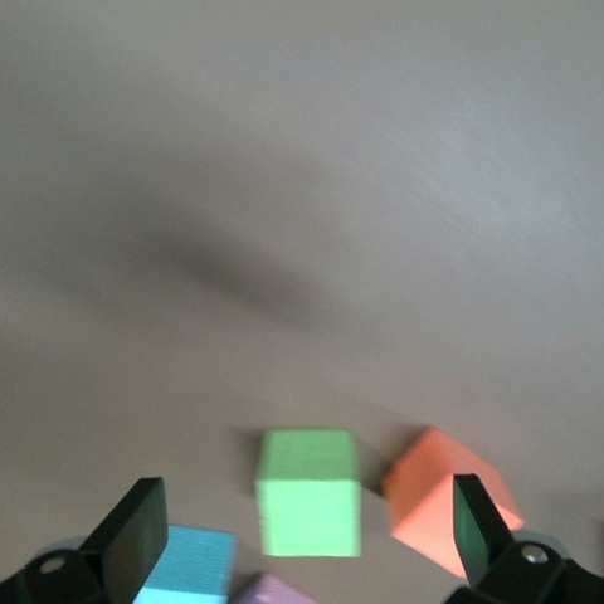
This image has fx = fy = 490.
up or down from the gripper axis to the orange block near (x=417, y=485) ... down
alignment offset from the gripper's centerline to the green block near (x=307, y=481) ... 1.0 cm to the left; 6.5 cm down
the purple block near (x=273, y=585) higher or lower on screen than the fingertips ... lower
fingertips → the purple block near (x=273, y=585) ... 28.2 cm
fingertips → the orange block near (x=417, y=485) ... 18.2 cm
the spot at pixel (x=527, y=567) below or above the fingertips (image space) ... below
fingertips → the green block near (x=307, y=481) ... 14.5 cm
